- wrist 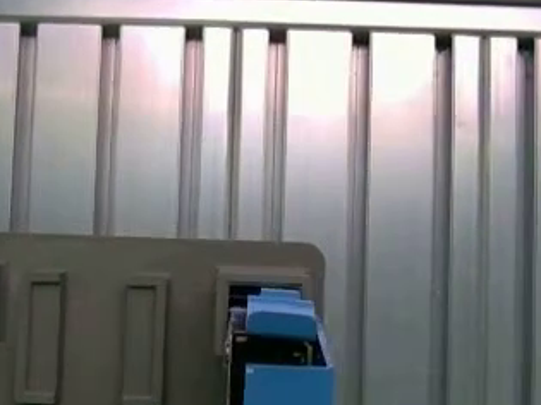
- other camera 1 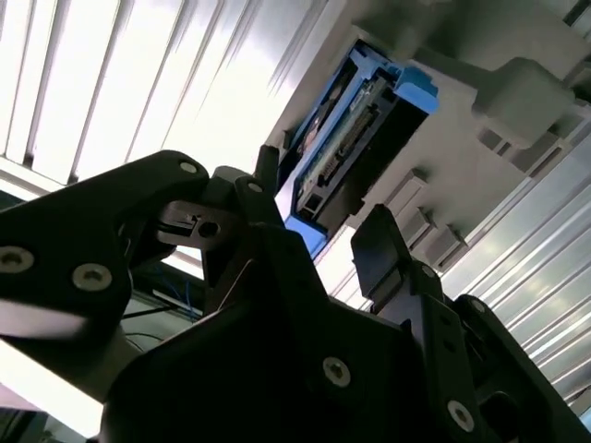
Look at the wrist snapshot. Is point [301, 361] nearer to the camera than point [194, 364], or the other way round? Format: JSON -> {"value": "point [301, 361]"}
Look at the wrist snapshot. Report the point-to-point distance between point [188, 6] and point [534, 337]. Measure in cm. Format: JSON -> {"value_cm": 22.7}
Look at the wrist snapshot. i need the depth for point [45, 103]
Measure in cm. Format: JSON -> {"value_cm": 32.1}
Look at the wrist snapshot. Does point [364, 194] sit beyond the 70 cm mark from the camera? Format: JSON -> {"value": false}
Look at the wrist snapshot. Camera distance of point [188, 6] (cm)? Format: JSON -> {"value_cm": 32.5}
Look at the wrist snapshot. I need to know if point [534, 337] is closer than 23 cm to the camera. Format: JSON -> {"value": false}
